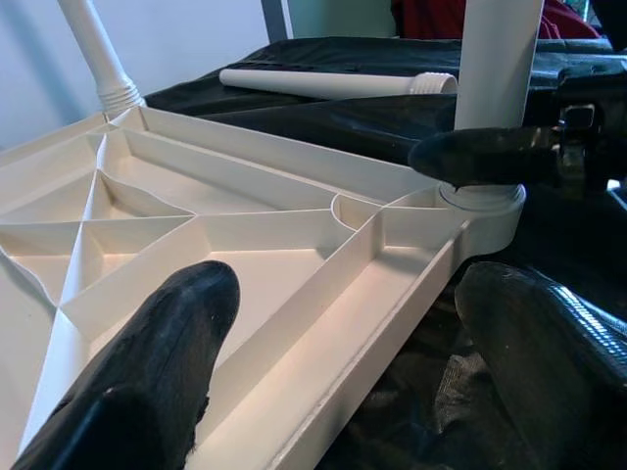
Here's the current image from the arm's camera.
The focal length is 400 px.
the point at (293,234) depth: 22.7 cm
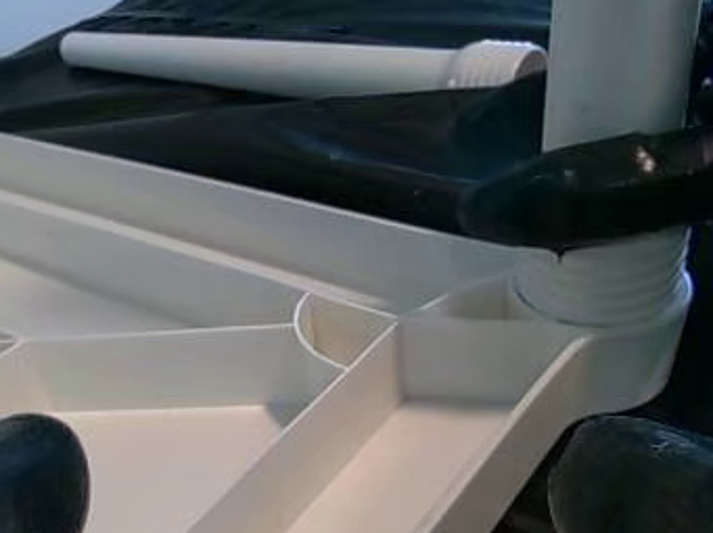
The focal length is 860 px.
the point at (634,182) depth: 21.6 cm
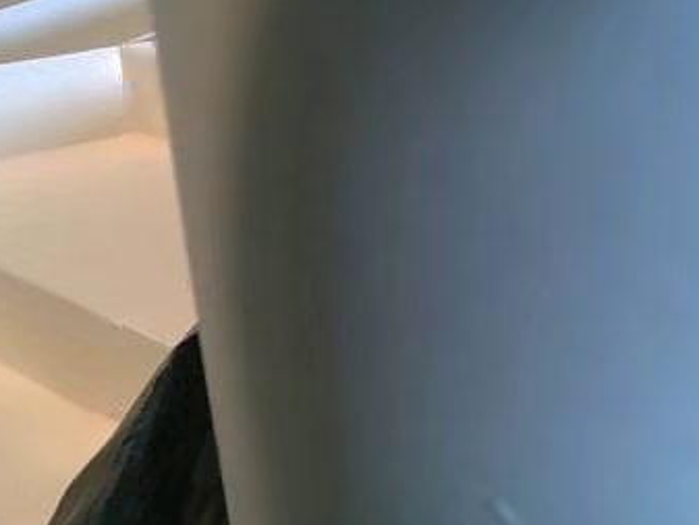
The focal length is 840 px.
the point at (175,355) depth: 7.6 cm
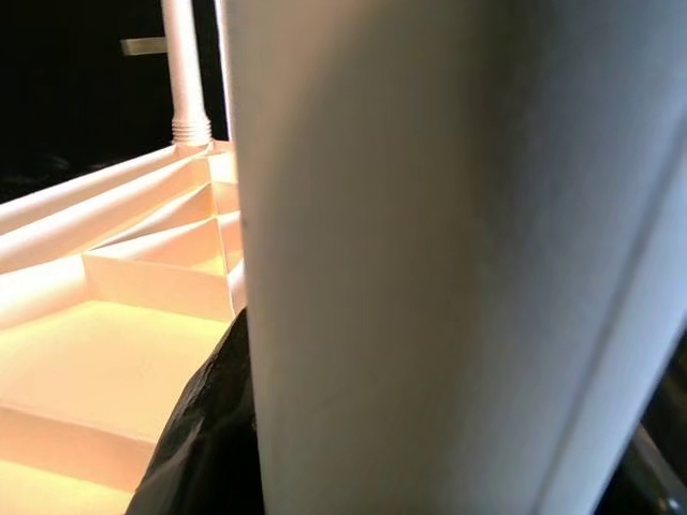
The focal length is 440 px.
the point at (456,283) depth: 5.1 cm
